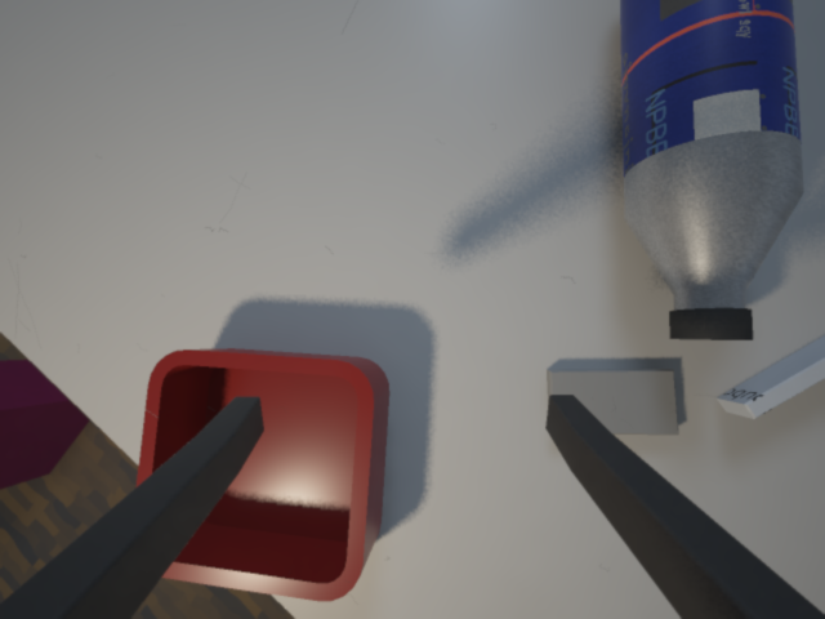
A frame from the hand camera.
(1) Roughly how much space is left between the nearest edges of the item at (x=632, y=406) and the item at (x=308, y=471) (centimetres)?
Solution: 8.8cm
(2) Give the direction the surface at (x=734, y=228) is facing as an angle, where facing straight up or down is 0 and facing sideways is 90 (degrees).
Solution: 28°
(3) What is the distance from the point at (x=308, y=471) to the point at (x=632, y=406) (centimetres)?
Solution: 17.9cm
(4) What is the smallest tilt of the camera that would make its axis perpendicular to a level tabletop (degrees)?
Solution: 9°
